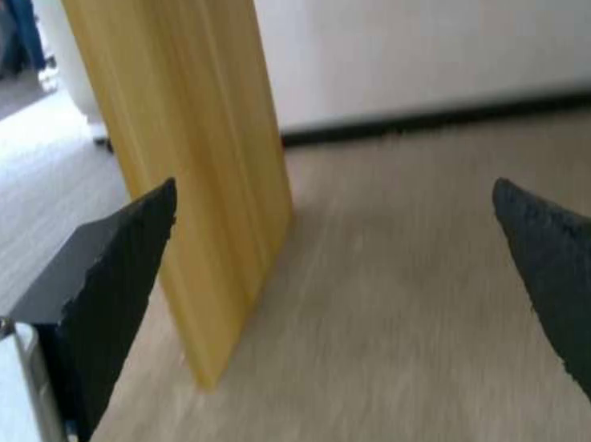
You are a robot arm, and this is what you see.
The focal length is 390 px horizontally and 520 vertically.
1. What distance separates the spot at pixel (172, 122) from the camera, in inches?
19.3
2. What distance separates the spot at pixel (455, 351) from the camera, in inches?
20.9
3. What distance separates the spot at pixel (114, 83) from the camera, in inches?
15.9
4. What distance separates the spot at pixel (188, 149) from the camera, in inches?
20.7
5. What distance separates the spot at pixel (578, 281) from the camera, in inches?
3.4
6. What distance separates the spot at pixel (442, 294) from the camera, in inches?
24.5
